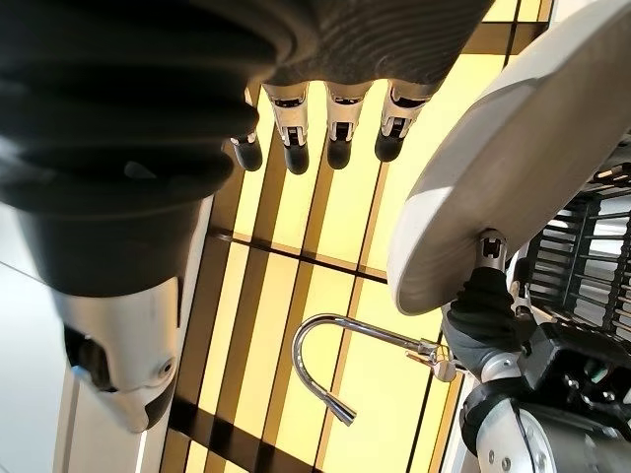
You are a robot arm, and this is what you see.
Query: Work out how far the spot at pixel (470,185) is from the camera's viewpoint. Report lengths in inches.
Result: Maybe 8.9 in.
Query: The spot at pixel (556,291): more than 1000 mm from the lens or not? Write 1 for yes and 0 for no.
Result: 0
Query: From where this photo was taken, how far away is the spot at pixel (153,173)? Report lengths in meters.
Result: I'd estimate 0.056 m.
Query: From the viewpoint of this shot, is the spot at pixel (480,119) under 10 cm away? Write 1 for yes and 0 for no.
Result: 0
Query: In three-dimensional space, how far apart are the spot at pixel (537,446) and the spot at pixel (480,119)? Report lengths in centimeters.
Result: roughly 15.7 cm
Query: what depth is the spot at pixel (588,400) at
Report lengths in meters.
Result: 0.160 m.
